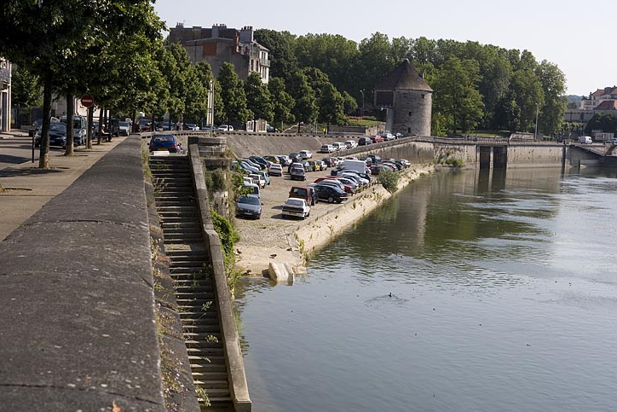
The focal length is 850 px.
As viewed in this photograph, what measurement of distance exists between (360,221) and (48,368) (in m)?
54.9

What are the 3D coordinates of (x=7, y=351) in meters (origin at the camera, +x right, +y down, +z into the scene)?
(-1.52, 0.73, 4.27)

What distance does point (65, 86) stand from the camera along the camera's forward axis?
36.5 metres

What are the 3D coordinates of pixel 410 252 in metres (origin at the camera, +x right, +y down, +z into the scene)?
(5.57, 2.52, 46.59)

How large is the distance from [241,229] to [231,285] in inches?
711

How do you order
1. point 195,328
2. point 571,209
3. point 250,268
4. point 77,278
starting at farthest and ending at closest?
point 571,209 → point 250,268 → point 195,328 → point 77,278

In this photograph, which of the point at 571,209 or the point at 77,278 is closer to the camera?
the point at 77,278

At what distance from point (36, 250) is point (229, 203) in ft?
84.8

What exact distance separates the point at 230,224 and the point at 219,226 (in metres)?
2.49

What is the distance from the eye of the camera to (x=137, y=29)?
83.0 ft

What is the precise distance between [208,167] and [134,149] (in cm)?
337

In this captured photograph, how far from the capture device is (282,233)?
44.2 m

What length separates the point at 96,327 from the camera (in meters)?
4.86

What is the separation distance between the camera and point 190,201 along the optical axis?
24962 millimetres

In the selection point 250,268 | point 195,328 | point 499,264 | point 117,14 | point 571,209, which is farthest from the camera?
point 571,209

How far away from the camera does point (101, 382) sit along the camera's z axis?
160 inches

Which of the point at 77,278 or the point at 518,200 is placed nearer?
the point at 77,278

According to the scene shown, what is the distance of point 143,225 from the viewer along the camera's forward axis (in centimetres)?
943

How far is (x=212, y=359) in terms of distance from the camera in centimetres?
1972

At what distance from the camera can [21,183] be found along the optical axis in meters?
25.5

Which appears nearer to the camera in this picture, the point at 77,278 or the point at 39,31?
the point at 77,278

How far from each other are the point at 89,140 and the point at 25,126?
110 ft

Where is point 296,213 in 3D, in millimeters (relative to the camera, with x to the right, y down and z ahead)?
(-668, 446, 49432)
